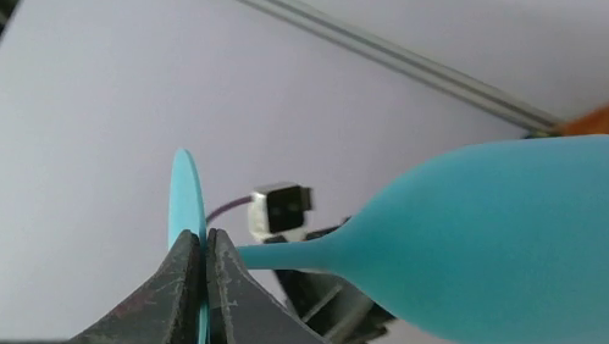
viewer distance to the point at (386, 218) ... 8 inches
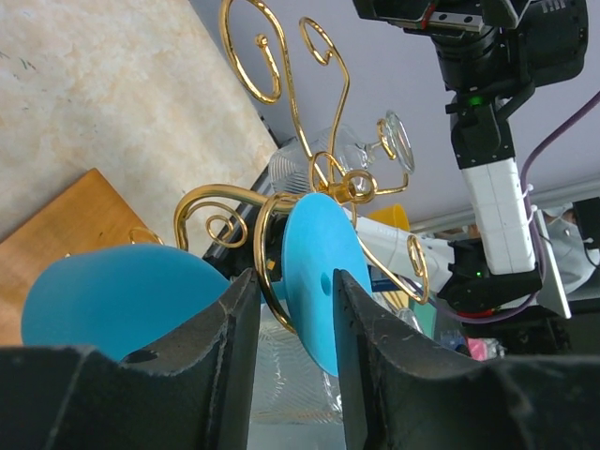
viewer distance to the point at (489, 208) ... 19 inches
